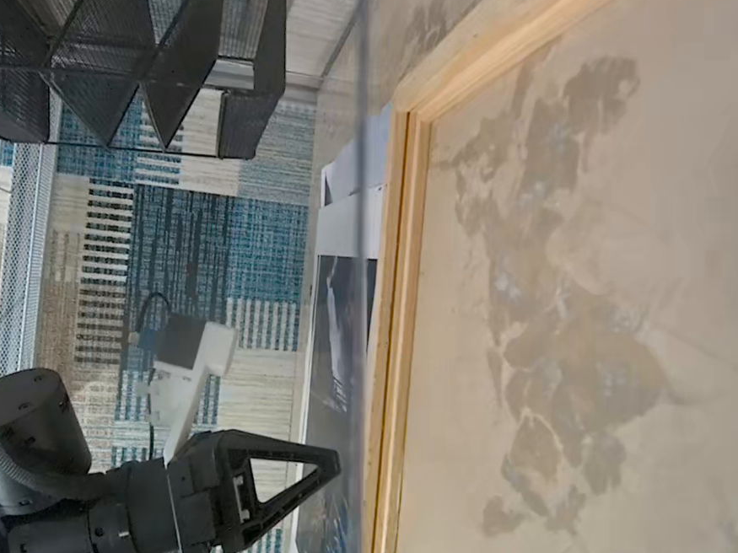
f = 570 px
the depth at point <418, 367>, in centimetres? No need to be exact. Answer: 32 centimetres
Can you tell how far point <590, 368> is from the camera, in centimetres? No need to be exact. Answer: 18 centimetres
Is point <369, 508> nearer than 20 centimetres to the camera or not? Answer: No
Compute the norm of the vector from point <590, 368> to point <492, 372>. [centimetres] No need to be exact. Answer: 6 centimetres
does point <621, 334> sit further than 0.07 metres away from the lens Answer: Yes
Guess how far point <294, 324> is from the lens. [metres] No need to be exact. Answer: 0.87 metres
